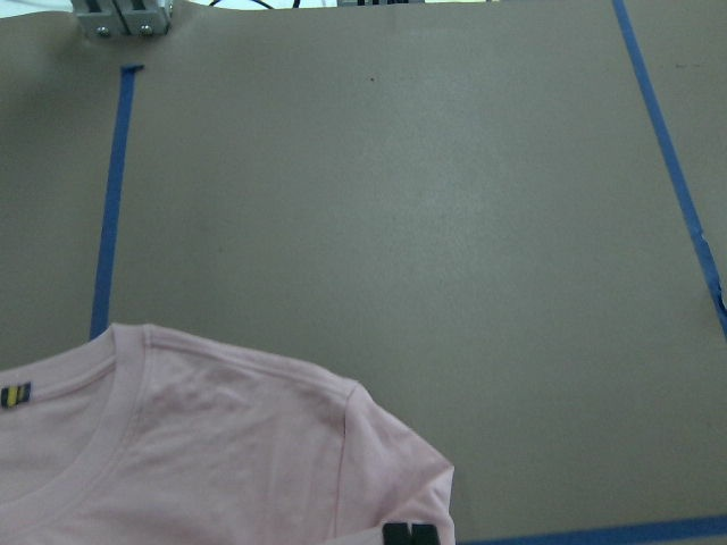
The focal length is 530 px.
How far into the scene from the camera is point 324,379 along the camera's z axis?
0.316m

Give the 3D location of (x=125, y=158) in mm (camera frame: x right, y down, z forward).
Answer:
(-170, -80, 373)

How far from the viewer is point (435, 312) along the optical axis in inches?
13.18

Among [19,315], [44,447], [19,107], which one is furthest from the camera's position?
[19,107]

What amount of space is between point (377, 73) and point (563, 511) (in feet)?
1.075

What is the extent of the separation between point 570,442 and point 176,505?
22.6 centimetres

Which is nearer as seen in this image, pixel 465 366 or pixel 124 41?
pixel 465 366

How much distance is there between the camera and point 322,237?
0.353 meters

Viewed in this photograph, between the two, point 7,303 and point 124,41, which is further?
point 124,41

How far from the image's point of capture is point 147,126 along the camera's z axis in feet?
1.259

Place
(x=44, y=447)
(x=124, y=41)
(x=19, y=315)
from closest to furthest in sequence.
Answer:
(x=44, y=447) → (x=19, y=315) → (x=124, y=41)

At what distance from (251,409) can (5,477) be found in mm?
138

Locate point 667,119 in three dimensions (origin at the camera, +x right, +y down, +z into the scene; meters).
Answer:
(0.232, -0.116, 0.403)

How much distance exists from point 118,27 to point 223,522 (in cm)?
36.4

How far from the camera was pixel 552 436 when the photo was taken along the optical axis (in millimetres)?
307

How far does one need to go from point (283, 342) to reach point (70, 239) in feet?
0.524

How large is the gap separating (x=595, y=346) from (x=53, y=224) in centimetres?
36.2

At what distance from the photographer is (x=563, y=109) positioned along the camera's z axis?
403 millimetres

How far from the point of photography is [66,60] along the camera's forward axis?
1.328 feet

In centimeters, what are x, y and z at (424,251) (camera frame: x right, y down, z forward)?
(4.0, -1.3, 35.1)

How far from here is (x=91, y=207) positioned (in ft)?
1.170

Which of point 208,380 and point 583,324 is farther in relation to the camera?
point 583,324

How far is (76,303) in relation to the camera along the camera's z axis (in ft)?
1.082
